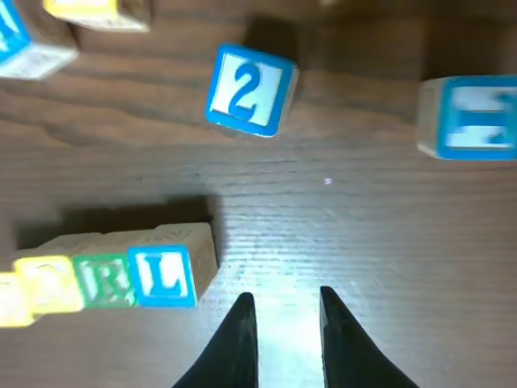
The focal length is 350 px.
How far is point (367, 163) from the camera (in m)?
0.166
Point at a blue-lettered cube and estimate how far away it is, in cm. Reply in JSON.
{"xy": [475, 108], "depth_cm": 12.6}
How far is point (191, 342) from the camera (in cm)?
20.5
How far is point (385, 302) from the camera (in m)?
0.183
